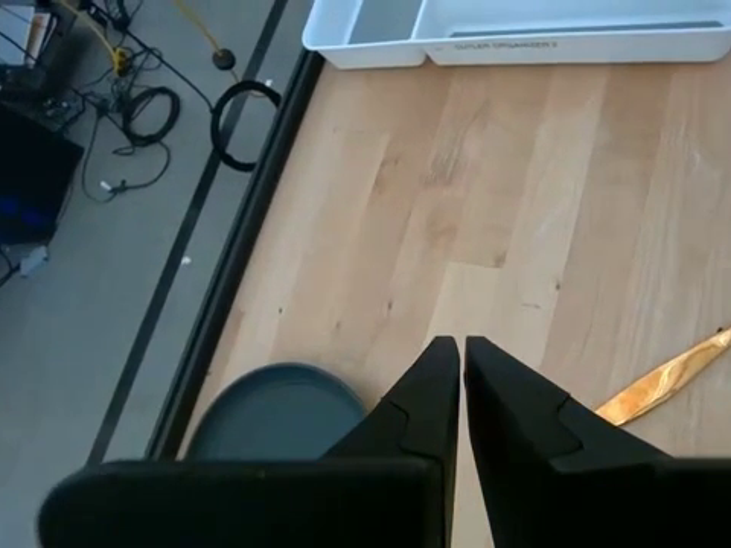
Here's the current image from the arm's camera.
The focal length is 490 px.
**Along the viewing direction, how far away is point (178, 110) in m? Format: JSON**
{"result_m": 2.09}

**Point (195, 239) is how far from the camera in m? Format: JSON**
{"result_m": 1.82}

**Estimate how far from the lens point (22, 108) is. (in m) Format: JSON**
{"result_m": 2.43}

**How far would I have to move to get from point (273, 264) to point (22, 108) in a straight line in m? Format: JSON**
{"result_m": 2.55}

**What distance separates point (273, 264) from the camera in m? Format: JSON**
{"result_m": 0.49}

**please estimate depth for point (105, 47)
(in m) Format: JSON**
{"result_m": 2.49}

